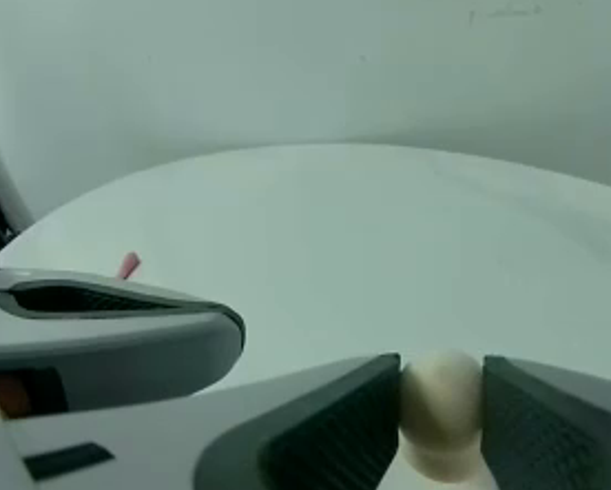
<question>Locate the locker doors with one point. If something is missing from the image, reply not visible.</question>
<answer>not visible</answer>
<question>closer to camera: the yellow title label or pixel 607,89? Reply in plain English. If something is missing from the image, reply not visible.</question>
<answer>not visible</answer>
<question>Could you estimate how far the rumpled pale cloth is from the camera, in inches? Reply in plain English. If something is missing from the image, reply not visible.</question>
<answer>not visible</answer>
